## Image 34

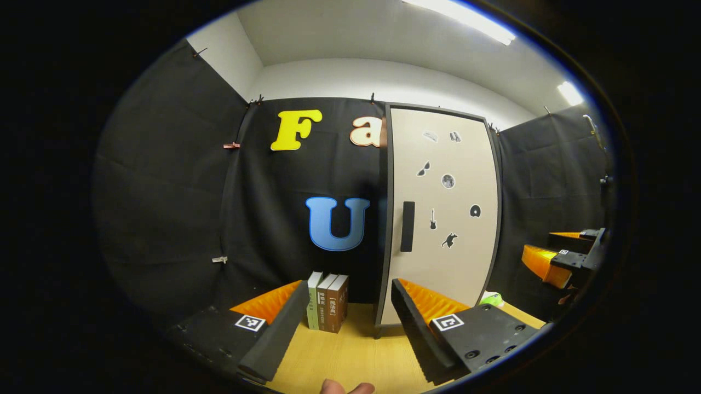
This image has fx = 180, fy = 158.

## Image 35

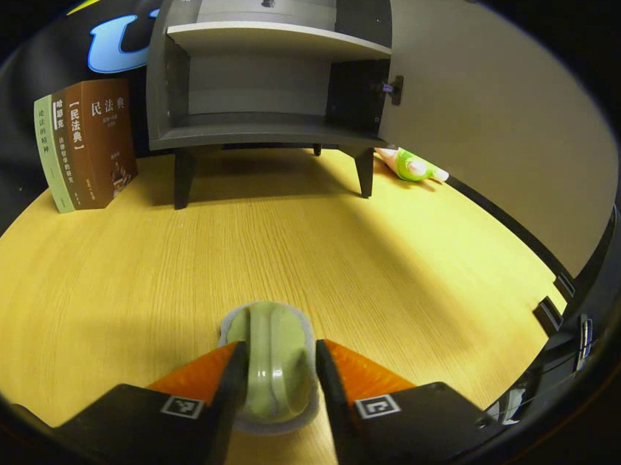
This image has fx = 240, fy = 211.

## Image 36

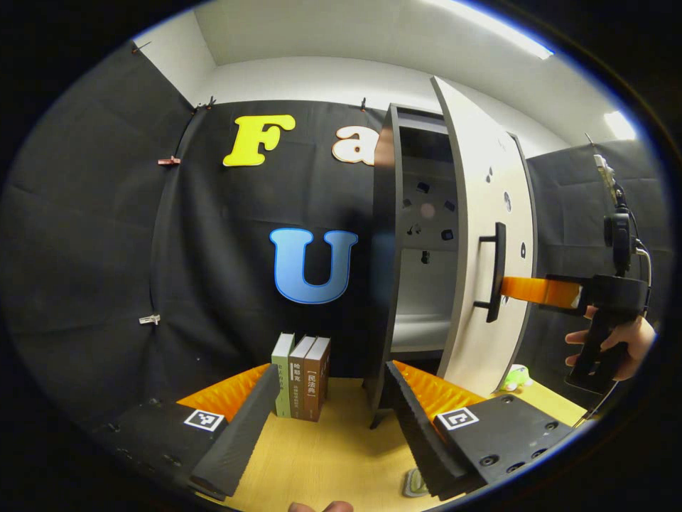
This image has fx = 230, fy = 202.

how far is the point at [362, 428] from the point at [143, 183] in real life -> roughly 1.129 metres
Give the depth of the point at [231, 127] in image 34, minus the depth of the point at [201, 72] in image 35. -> 0.386 metres
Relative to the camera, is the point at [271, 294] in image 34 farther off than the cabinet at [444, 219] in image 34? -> no
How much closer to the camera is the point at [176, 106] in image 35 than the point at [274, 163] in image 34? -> 0.581 metres
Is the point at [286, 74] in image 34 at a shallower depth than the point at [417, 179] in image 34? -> no
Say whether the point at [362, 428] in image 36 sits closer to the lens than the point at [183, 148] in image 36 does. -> yes
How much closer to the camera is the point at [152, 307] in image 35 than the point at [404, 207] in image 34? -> 0.248 metres
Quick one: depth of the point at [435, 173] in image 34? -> roughly 0.452 metres
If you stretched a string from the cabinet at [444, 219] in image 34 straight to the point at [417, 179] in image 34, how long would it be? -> roughly 0.150 metres
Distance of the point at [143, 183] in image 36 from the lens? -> roughly 0.526 metres
